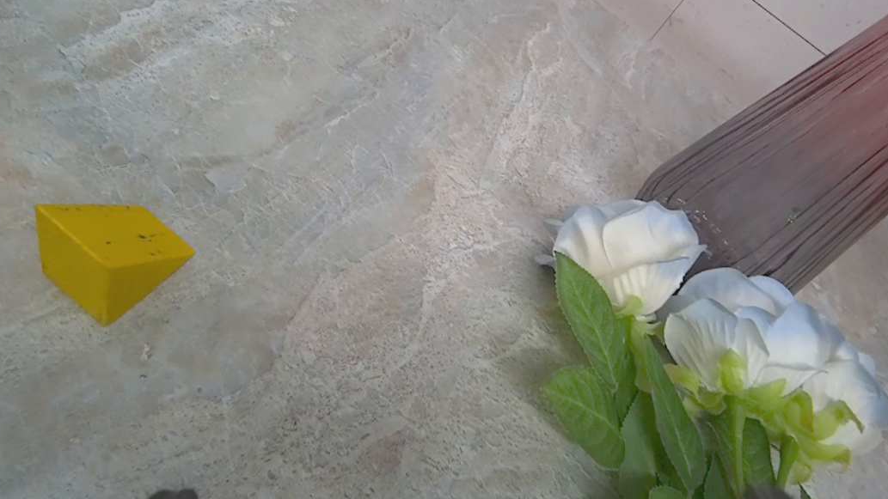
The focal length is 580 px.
Grasp planning: width of the bloom at x=635, y=243? Round it.
=> 6 cm
Out of the yellow wedge block at x=113, y=253 and the bloom at x=635, y=243, which is closer in?
=> The yellow wedge block
